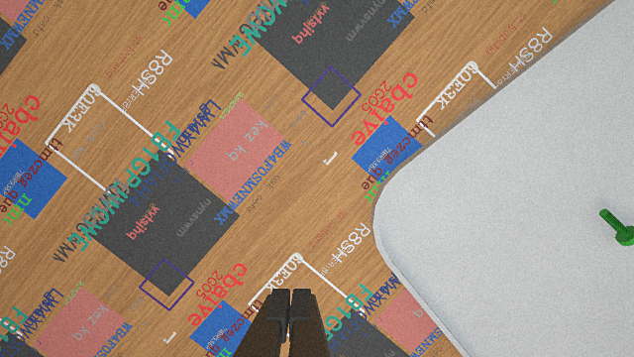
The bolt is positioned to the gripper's right.
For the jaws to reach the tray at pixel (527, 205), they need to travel 149 mm right, 2 mm up and 131 mm forward.
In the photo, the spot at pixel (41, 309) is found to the left of the gripper.
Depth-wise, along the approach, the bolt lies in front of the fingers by 123 mm.
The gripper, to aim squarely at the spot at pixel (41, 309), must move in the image down.
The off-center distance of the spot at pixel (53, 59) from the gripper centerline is 154 mm left.
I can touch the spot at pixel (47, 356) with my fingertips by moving 181 mm left, 105 mm down and 126 mm forward.
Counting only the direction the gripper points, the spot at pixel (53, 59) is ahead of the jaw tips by 126 mm.
